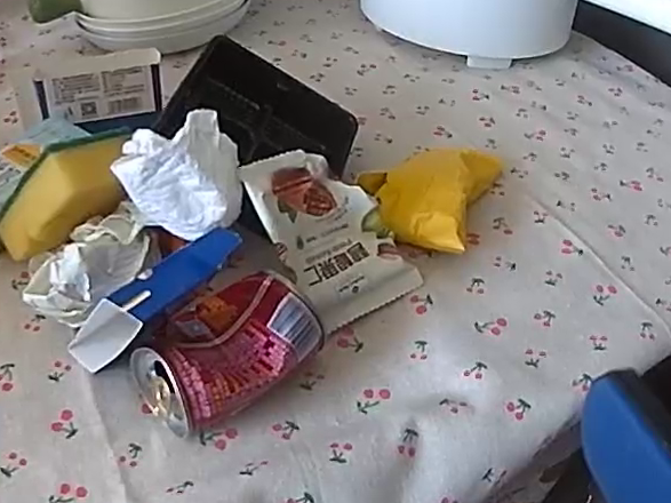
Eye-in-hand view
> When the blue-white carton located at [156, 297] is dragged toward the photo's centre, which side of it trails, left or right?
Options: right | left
left
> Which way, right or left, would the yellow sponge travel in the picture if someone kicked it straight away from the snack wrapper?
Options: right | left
left
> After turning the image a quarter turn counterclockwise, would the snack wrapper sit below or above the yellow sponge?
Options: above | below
above
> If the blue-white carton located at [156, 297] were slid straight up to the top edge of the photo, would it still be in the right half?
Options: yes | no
no
